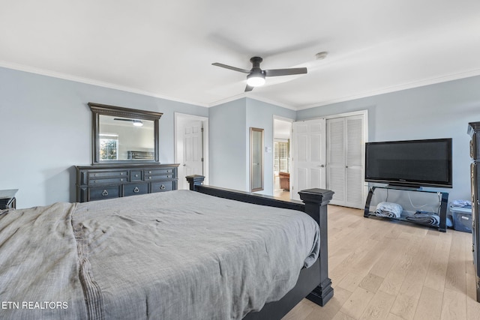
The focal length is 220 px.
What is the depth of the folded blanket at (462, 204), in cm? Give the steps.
Edge pixels: (450, 203), (471, 204)
True span ≈ 31.8 cm
Apparent span = √((471 − 450)² + (204 − 203)²) = 21 px
Depth = focal length × true span ÷ apparent span = 220 × 31.8 ÷ 21 = 333.1 cm
